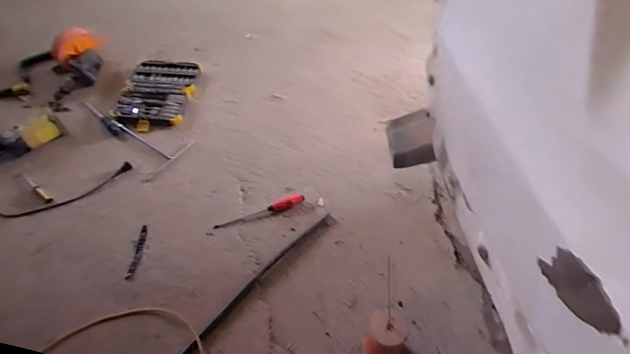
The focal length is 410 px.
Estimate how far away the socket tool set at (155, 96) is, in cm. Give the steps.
Opposite edges: (111, 115), (200, 66)
Real size parallel to the image plane ≈ 36.5 cm
Size in the image = √((200 - 111)² + (115 - 66)²) = 102 px
Depth = focal length · real size / size in the image = 410 · 36.5 / 102 = 146.7 cm
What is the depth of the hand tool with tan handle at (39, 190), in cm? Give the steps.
Opposite edges: (23, 174), (51, 202)
Real size parallel to the image plane ≈ 12.0 cm
Size in the image = √((51 - 23)² + (202 - 174)²) = 40 px
Depth = focal length · real size / size in the image = 410 · 12.0 / 40 = 123.0 cm
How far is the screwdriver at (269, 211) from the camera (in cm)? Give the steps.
Opposite edges: (215, 228), (302, 194)
Real size parallel to the image plane ≈ 26.2 cm
Size in the image = √((302 - 215)² + (228 - 194)²) = 93 px
Depth = focal length · real size / size in the image = 410 · 26.2 / 93 = 115.5 cm
